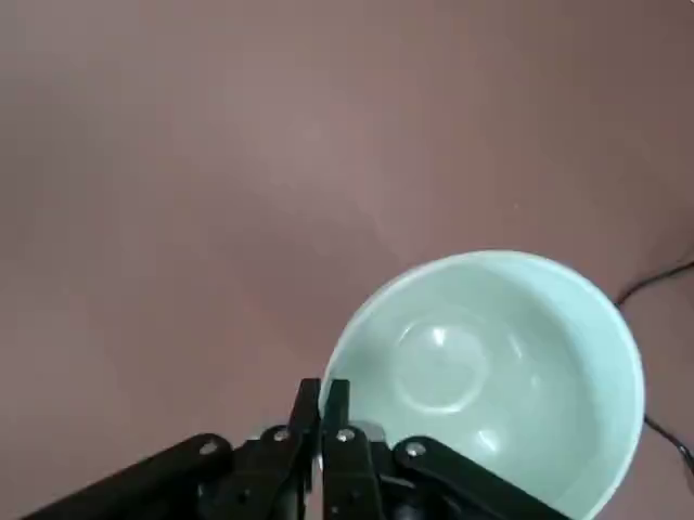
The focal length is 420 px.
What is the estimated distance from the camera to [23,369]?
398 millimetres

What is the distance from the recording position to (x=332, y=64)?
0.42 metres

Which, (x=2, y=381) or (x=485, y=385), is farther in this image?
(x=2, y=381)

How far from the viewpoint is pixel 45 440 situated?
1.254ft

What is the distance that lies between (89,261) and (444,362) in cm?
37.9

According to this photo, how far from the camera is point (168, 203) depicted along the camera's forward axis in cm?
41.5

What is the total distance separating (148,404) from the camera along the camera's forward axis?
37.8 centimetres

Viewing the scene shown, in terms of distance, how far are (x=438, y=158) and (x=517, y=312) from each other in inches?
9.94

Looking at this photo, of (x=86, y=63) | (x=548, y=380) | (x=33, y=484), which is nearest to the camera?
(x=548, y=380)

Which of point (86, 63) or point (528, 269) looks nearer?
point (528, 269)

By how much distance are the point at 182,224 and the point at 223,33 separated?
0.22 metres

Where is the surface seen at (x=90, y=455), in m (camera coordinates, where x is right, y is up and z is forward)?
(-0.232, -0.171, 0.375)

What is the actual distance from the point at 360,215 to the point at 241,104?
0.568ft

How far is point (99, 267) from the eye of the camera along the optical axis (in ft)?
1.35

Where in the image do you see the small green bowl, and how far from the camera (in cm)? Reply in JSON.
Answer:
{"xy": [521, 356], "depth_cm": 17.8}

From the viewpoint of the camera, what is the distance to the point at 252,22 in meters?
0.45

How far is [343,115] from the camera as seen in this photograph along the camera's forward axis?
1.352 ft

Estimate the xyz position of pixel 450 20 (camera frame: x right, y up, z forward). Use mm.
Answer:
(102, 248, 420)
